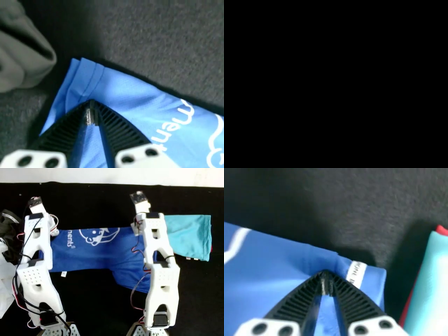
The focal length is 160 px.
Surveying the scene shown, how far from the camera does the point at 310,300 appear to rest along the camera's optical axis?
9.5 centimetres

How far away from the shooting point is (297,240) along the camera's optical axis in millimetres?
135

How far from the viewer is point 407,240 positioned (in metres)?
0.139

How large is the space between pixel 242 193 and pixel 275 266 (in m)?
0.065

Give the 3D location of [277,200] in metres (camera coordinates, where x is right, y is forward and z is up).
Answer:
(-0.047, 0.131, 0.040)

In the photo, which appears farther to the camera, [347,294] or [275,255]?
[275,255]

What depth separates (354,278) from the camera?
0.402ft

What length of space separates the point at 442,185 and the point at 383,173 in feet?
0.173

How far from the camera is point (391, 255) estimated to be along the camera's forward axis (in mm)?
140

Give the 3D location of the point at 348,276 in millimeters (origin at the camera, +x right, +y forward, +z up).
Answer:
(11, 123, -21)

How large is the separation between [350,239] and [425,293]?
68mm

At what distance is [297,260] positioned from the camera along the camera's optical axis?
0.129 metres

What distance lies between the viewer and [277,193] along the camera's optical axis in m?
0.131

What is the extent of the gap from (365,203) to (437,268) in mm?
73

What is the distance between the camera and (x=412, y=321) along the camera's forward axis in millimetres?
111

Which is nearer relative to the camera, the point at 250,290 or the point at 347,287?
the point at 347,287

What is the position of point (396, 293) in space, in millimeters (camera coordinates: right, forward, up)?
(56, 143, -39)

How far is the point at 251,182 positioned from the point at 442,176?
161mm

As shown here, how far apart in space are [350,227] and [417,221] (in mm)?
59

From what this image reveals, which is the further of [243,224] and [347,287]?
[243,224]

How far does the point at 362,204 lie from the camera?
0.442 ft
